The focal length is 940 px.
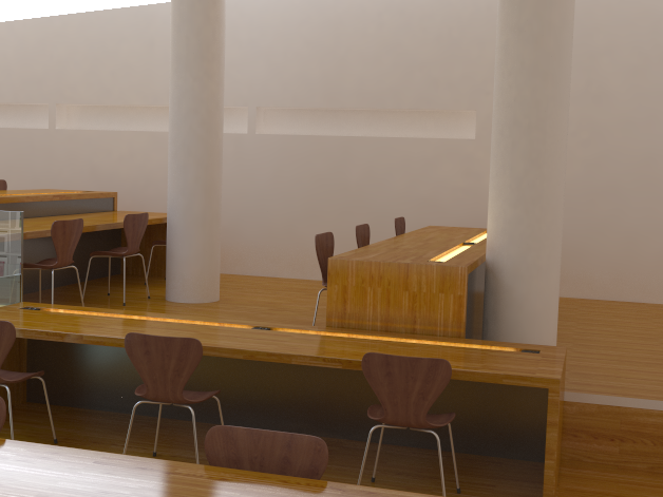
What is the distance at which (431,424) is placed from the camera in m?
4.01

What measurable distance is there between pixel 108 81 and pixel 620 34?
4932 mm

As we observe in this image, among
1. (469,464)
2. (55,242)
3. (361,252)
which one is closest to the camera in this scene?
(469,464)

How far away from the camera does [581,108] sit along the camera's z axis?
8.19 metres

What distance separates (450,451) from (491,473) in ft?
1.19

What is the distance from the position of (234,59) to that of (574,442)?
553cm

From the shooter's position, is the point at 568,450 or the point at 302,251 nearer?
the point at 568,450

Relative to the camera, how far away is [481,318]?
5801 mm

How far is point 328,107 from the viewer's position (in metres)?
8.81

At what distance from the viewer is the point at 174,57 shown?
719 centimetres

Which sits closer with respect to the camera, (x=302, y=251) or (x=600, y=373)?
(x=600, y=373)

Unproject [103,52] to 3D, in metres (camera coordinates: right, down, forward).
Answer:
(-2.29, -1.98, 9.41)

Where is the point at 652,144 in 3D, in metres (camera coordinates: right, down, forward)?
(2.76, -0.90, 8.05)

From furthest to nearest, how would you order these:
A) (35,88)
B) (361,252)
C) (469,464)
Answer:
(35,88) > (361,252) > (469,464)

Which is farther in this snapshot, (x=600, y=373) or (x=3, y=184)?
(x=3, y=184)

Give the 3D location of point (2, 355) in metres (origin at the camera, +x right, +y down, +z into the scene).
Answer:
(-1.59, 0.51, 4.51)

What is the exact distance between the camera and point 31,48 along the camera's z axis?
9631mm

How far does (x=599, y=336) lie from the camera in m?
6.45

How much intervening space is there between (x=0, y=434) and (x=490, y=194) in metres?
3.01

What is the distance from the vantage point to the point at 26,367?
563 cm

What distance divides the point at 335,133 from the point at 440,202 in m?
1.27

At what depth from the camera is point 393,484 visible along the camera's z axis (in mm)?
4415

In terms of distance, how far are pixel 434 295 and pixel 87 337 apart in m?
1.80
